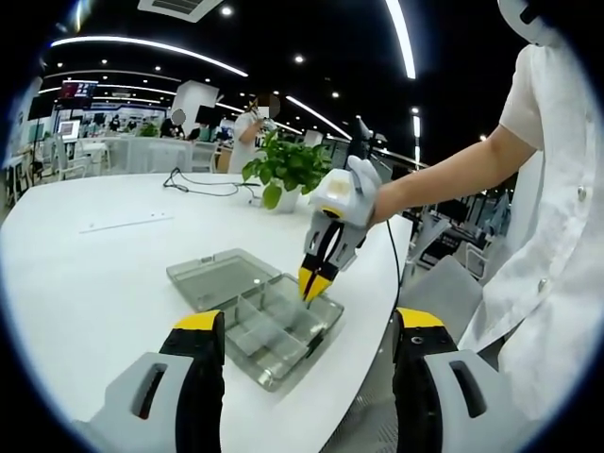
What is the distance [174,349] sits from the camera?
0.197 ft

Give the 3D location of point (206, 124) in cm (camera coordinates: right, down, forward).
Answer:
(-191.9, -194.2, 309.8)

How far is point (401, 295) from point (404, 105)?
4.562 meters

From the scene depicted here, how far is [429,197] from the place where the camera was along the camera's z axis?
26.5 centimetres

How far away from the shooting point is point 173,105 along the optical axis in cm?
375.5

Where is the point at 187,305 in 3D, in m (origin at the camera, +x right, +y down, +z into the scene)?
(-0.175, 0.117, 0.237)

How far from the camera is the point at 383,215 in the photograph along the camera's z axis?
0.278 metres

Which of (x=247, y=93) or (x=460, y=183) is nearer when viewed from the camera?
(x=460, y=183)

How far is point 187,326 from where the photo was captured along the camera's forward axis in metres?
0.081

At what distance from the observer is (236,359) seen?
0.614 ft

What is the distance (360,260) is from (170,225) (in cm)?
53.5

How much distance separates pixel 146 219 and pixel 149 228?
0.058 m

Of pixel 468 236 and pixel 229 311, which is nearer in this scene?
pixel 229 311

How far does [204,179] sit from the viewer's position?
938 millimetres

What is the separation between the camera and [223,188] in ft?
2.887

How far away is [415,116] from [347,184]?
16.070 ft

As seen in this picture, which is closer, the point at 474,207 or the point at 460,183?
the point at 460,183

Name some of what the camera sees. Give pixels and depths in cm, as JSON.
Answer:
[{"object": "potted plant", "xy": [284, 170], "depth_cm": 68.6}, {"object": "box", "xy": [278, 362], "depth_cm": 20.3}]
